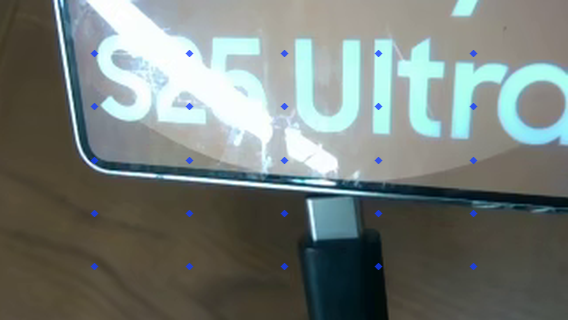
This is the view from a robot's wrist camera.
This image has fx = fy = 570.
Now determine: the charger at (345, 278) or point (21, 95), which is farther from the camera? Point (21, 95).
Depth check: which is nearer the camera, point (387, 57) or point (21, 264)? Point (387, 57).
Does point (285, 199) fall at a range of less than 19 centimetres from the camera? No.
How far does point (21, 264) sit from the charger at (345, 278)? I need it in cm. 66.6 centimetres.
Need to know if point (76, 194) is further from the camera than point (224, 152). Yes.
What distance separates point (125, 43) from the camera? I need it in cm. 9.0 centimetres.
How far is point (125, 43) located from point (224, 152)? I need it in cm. 2.2 centimetres.
